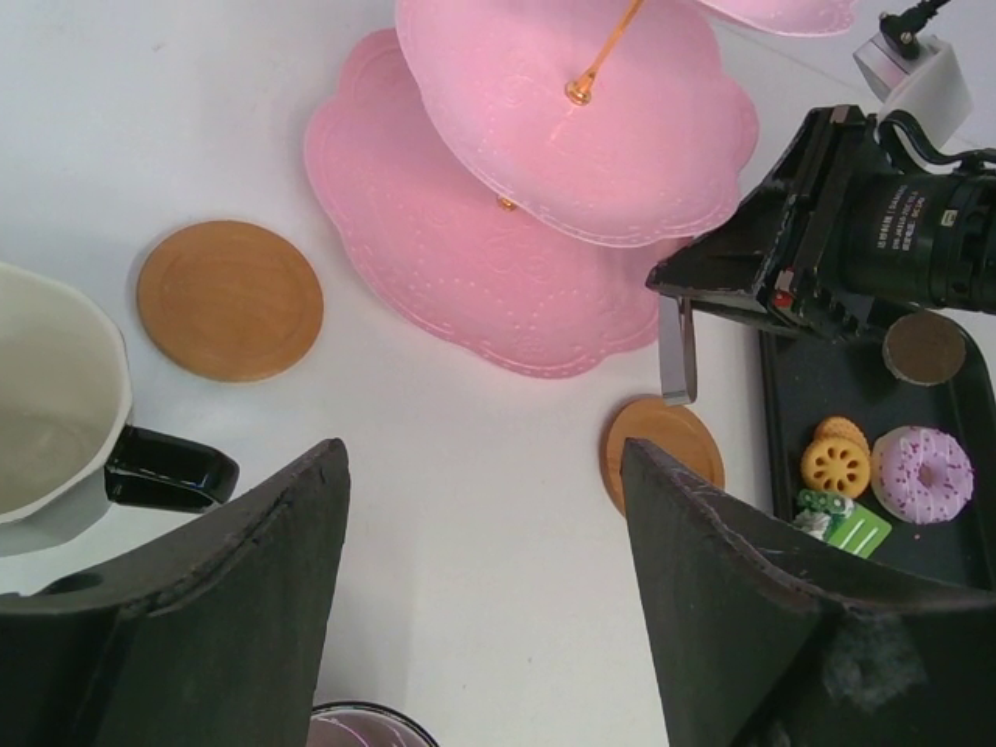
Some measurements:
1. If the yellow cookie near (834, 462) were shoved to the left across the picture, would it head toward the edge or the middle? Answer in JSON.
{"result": "the middle"}
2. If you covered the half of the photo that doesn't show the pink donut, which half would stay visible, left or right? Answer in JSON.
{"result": "right"}
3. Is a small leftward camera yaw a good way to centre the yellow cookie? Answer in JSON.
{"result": "no"}
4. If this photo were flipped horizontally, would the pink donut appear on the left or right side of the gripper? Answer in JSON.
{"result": "left"}
